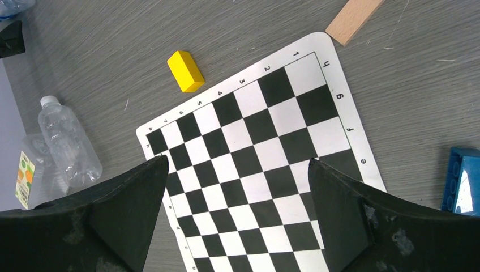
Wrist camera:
Q: If you subtract the horizontal image position of the yellow block seen at x=180, y=62 from that of the wooden strip seen at x=357, y=11, measured from the left edge, is the result positive? Format: JSON
A: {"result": "yes"}
Q: Tap the yellow block seen at x=180, y=62 on its side nearest the wooden strip seen at x=357, y=11. Does it scoot left or right as the camera sees it? Format: JSON
A: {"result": "left"}
Q: Taking image rows numbered from the top, is the row of the yellow block seen at x=180, y=62 minus the row of the wooden strip seen at x=357, y=11 negative or positive? Format: JSON
A: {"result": "positive"}
